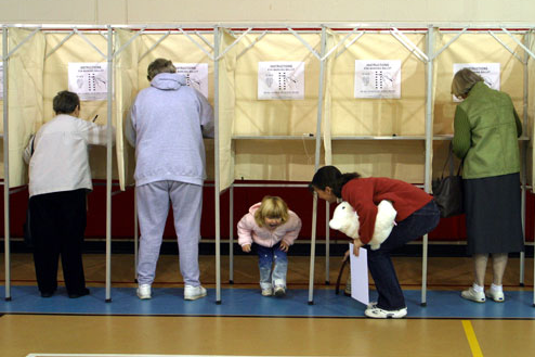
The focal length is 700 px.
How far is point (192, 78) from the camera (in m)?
4.941
